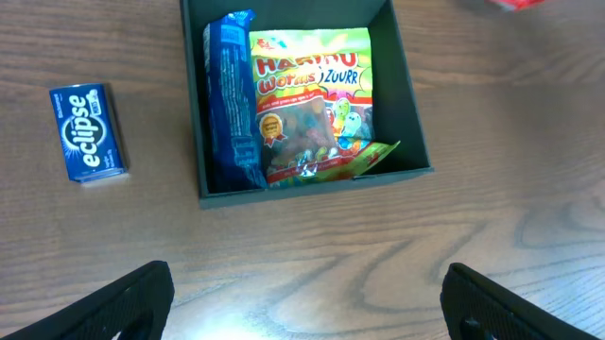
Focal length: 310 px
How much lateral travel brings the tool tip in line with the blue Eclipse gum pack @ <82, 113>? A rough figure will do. Should be 18 centimetres left.
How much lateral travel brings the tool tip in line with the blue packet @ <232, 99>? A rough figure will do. Should be 6 centimetres left.
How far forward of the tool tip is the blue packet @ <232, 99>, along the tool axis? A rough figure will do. Estimated 20 centimetres.
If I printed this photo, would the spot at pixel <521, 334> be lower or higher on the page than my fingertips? In the photo, the spot at pixel <521, 334> appears lower than the fingertips.
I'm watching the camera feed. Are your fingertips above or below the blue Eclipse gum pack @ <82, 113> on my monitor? The fingertips appear below the blue Eclipse gum pack @ <82, 113> in the frame.
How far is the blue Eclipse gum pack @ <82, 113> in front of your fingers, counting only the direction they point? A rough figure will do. 17 centimetres or so.
